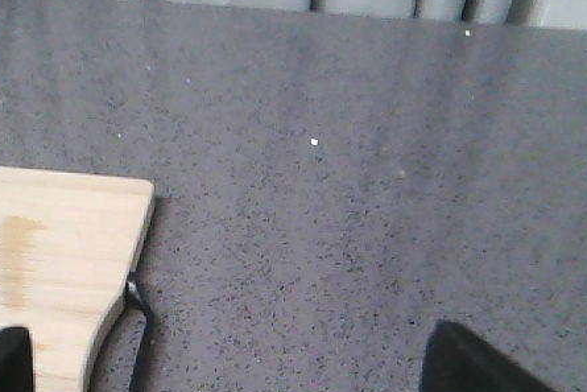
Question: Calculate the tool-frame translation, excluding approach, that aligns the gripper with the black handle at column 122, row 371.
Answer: Move the gripper 5.9 centimeters to the left and 13.5 centimeters down.

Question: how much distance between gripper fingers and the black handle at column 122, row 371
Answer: The black handle at column 122, row 371 is 23.7 centimeters away.

